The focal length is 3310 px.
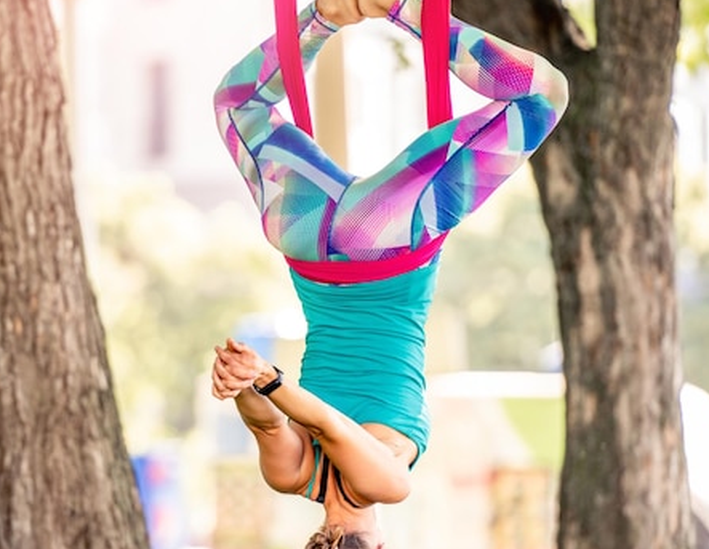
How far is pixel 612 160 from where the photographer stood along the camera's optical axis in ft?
52.4

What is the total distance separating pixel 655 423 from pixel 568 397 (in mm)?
504

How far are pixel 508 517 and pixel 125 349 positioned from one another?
33.8 metres

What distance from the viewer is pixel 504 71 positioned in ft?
34.5

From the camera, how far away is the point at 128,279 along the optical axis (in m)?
67.3

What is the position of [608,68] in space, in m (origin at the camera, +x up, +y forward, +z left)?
(0.99, 15.84, -1.22)

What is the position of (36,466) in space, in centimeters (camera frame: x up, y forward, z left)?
(-74, 1274, 123)

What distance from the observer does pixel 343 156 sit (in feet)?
65.5

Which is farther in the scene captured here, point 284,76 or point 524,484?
point 524,484

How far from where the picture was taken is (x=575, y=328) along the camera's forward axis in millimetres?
16351

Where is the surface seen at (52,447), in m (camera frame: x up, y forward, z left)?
(-0.67, 12.77, 1.17)

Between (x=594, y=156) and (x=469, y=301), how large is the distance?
2120 inches

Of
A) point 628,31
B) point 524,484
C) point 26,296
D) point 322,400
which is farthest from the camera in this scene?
point 524,484

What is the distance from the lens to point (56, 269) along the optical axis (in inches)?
509

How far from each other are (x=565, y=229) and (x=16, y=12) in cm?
407

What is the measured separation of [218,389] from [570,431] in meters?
7.59

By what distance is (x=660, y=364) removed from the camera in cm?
1625

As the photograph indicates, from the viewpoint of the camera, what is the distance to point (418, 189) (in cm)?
1025

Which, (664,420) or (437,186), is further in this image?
(664,420)

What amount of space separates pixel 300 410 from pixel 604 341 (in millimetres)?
6921

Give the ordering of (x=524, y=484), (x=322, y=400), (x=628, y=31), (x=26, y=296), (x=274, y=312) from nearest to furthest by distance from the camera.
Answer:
(x=322, y=400)
(x=26, y=296)
(x=628, y=31)
(x=524, y=484)
(x=274, y=312)

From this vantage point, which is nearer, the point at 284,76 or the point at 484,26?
the point at 284,76

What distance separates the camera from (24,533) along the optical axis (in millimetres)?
12697
